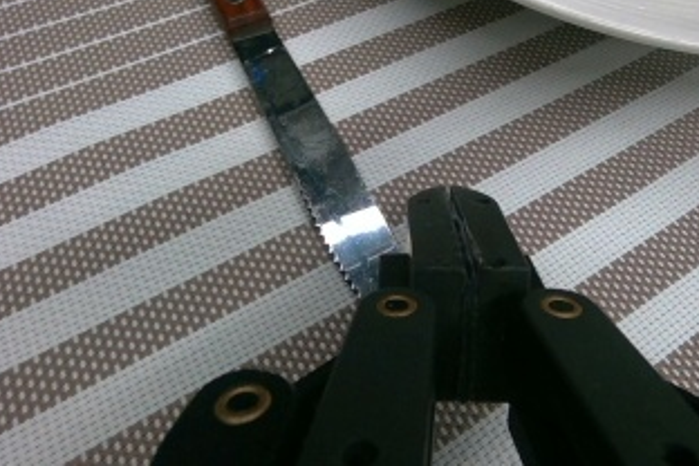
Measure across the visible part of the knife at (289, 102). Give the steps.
Physical size ≈ 1.4 cm
Opposite edges: (264, 115), (310, 92)
Size in pixels = √((310 − 264)² + (115 − 92)²) = 51 px
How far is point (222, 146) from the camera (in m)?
0.124
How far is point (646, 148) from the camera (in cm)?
13.2
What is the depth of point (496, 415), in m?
0.097
